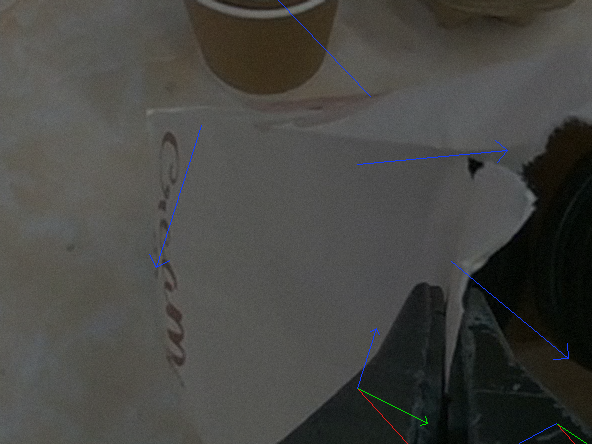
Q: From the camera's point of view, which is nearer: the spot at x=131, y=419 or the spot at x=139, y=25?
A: the spot at x=131, y=419
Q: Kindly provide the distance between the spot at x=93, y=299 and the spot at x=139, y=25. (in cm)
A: ~16.0cm
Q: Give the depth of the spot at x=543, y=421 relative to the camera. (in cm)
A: ~8.7cm
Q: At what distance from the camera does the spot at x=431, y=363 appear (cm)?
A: ~10.8cm
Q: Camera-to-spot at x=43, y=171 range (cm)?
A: ~45.3cm
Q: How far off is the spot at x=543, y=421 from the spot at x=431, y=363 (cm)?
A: ~2.4cm
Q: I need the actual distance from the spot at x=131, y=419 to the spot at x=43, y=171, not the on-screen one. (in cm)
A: ~13.4cm
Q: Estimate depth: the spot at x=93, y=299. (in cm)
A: ~42.3cm
